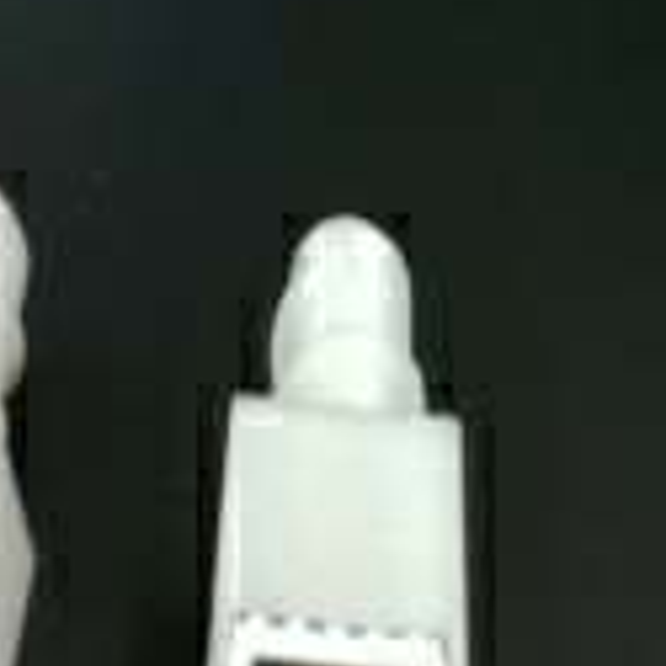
How far away from the viewer does point (82, 87) sit in inches? Digits only.
7
Which of point (530, 428) and point (492, 18) is the camera farther from?
point (492, 18)
Quick one: point (210, 311) nearer the lens than point (428, 615)? (yes/no)
No
Out of point (210, 98) and point (162, 604), which is closer in?
point (162, 604)
Point (492, 18) from point (210, 311), distance in inches? Digits only.
3
